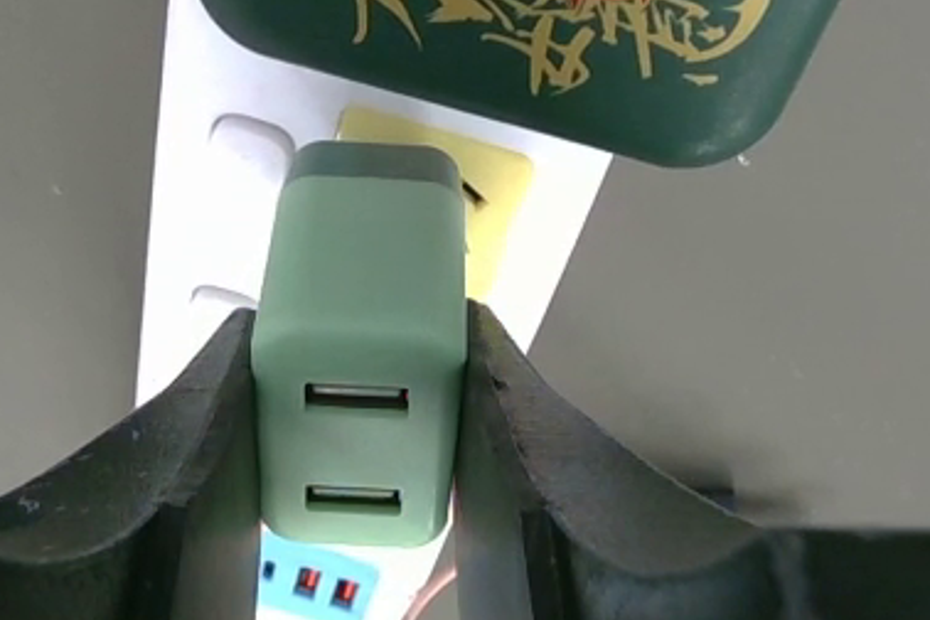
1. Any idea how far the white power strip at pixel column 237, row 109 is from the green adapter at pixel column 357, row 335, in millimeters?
Approximately 65 millimeters
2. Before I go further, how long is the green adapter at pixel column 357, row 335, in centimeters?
Approximately 5.4 centimeters
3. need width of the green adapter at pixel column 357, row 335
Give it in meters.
Approximately 0.026 meters
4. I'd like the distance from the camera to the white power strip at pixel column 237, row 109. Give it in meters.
Approximately 0.167 meters
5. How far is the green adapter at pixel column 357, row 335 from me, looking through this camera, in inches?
Approximately 4.5 inches
